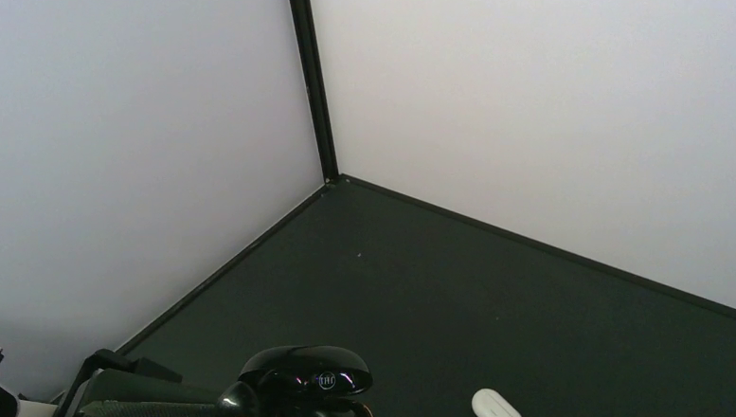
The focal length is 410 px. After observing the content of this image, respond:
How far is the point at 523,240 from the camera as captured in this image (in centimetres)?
76.2

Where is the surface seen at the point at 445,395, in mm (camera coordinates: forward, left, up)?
(548, -103, -251)

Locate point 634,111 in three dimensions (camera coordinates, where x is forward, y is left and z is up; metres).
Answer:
(0.561, -0.356, 0.130)

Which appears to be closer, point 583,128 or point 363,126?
point 583,128

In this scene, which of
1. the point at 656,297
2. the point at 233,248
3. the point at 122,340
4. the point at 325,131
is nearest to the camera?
the point at 656,297

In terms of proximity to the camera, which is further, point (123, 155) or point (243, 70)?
point (243, 70)

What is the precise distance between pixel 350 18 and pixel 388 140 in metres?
0.244

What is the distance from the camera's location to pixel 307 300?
69.9 cm

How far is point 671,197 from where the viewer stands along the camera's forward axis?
594mm

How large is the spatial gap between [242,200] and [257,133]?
5.56 inches

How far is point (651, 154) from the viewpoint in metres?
0.578

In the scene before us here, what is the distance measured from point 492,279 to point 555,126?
26.3cm

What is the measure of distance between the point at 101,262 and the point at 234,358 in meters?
0.266

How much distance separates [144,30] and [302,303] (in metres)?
0.488

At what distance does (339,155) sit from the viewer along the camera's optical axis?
38.82 inches

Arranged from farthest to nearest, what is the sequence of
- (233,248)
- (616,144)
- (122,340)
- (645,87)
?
(233,248) → (122,340) → (616,144) → (645,87)

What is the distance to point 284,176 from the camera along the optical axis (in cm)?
92.0

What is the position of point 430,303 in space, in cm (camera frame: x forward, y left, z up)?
(67.0, -10.1, -15.5)

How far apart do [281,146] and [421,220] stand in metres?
0.339

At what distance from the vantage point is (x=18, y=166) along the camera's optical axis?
0.513 meters

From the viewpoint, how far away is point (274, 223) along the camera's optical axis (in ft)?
3.090

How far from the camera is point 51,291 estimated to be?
1.934ft
